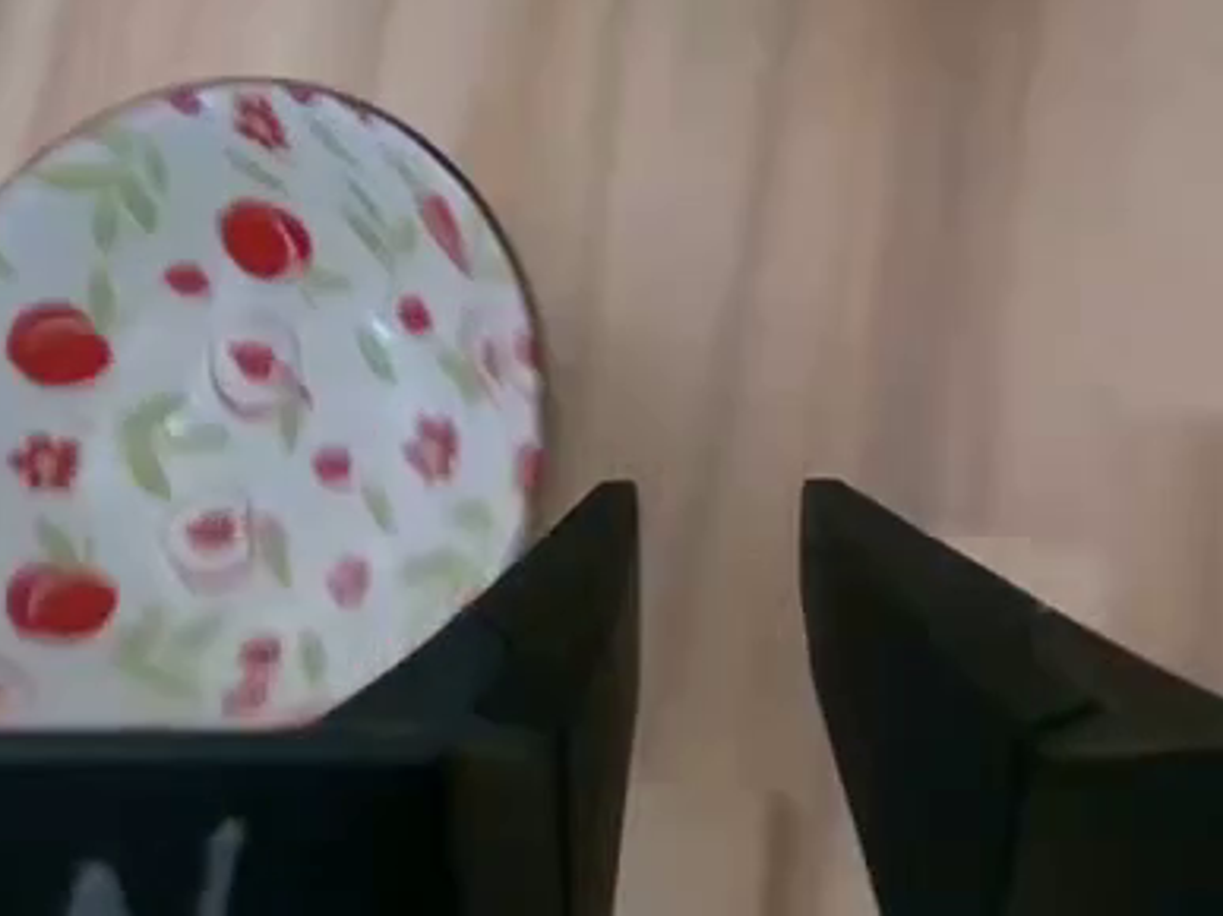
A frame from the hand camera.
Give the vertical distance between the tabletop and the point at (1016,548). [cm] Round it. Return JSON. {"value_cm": 0}
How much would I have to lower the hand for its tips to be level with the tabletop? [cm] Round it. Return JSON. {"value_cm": 8}
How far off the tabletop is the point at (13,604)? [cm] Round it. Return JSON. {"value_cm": 3}
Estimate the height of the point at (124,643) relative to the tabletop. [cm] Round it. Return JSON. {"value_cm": 2}
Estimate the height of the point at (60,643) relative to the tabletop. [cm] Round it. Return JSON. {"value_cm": 3}
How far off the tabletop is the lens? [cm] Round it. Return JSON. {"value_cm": 19}
